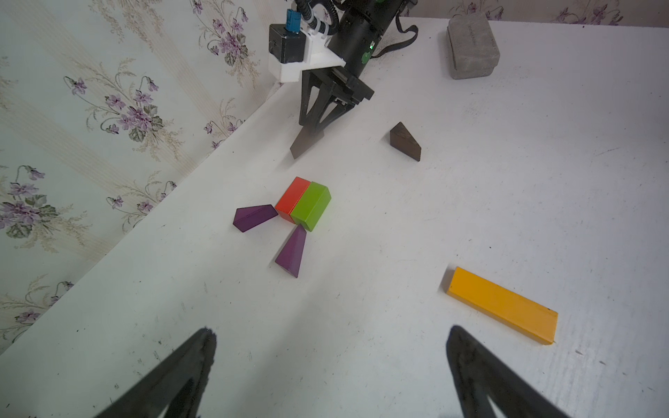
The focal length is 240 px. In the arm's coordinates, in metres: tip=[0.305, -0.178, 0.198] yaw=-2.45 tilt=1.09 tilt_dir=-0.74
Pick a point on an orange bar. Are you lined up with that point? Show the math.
Orange bar: at (530, 318)
Where the gripper would land if it went straight down: (378, 363)
Gap right in the picture ≈ 0.149 m
Gap up in the picture ≈ 0.031 m
Picture right, in the arm's axes = (cos(yaw), sin(yaw)) = (cos(-2.45), sin(-2.45)) = (-0.770, -0.638)
Picture up, in the arm's axes = (-sin(yaw), cos(yaw)) = (0.638, -0.770)
Move = gap right × picture right + gap up × picture up = 0.149 × (-0.770, -0.638) + 0.031 × (0.638, -0.770) = (-0.095, -0.119) m
New position = tip + move = (0.305, -0.178) + (-0.095, -0.119) = (0.210, -0.297) m
Length of the move = √((-0.095)² + (-0.119)²) = 0.152 m
Lined up (within 0.02 m)? 0.152 ≥ 0.02, so no
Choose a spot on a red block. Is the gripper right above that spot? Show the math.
Red block: at (298, 186)
Where the gripper would land if it went straight down: (378, 363)
Gap right in the picture ≈ -0.090 m
Gap up in the picture ≈ 0.213 m
Picture right, in the arm's axes = (cos(yaw), sin(yaw)) = (cos(-2.45), sin(-2.45)) = (-0.770, -0.638)
Picture up, in the arm's axes = (-sin(yaw), cos(yaw)) = (0.638, -0.770)
Move = gap right × picture right + gap up × picture up = -0.090 × (-0.770, -0.638) + 0.213 × (0.638, -0.770) = (0.205, -0.107) m
New position = tip + move = (0.305, -0.178) + (0.205, -0.107) = (0.510, -0.285) m
Length of the move = √(0.205² + (-0.107)²) = 0.231 m
Lined up (within 0.02 m)? 0.231 ≥ 0.02, so no
